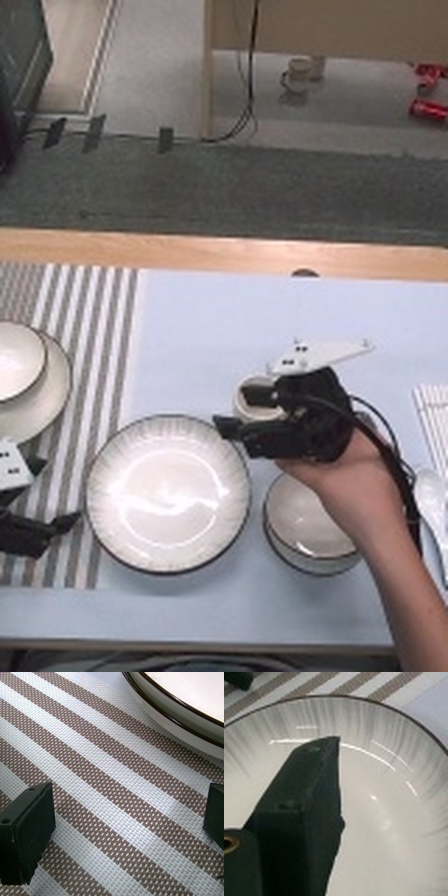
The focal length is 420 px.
Let me know how far beyond the spot at (293, 885) the spot at (322, 696) sits along the viewing direction. Give it in inches. Format: JSON
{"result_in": 6.7}
From the camera's point of view, how much farther is the spot at (398, 737) than the spot at (281, 853) in inches? Format: JSON
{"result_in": 6.2}
What depth does the camera see the spot at (281, 712) at in inches? Format: JSON
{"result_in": 10.1}
